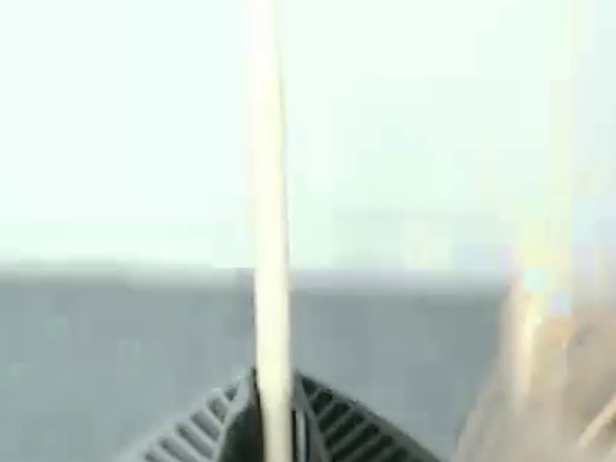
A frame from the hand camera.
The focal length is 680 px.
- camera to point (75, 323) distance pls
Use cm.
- 41.8 cm
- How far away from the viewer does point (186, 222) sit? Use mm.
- 503 mm
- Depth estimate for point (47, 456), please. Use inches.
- 13.9 in
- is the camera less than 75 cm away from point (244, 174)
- Yep
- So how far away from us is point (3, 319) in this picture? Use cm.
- 41.7 cm
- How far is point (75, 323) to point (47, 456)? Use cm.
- 8.9 cm
